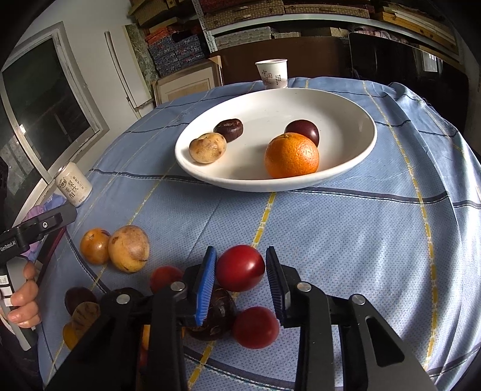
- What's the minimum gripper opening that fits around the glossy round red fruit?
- 0.033 m
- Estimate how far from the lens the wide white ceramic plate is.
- 0.140 m
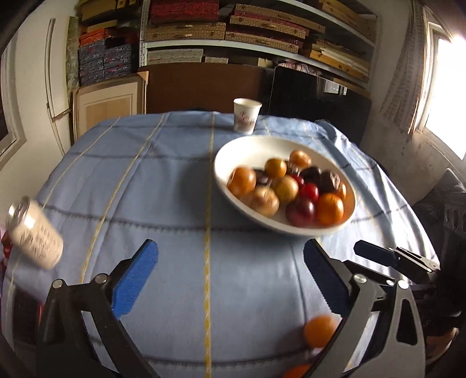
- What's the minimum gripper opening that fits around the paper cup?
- 0.063 m
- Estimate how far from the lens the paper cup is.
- 0.419 m
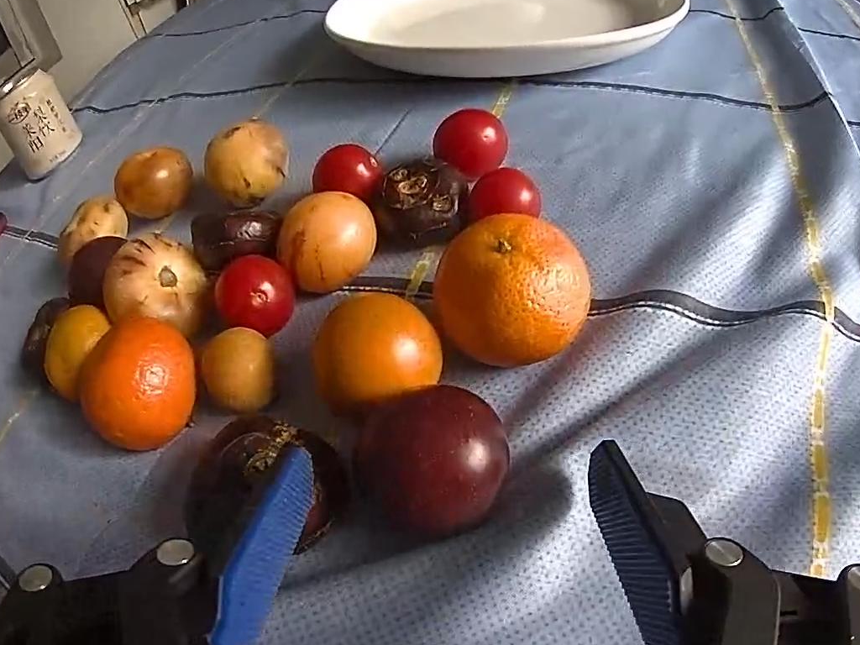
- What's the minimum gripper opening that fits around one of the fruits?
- 0.038 m
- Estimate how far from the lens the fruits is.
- 0.186 m
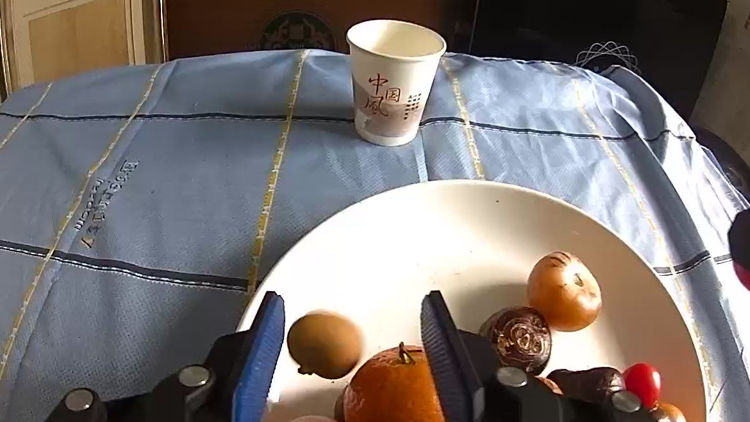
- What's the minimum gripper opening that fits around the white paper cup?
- 0.061 m
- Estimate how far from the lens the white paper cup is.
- 0.266 m
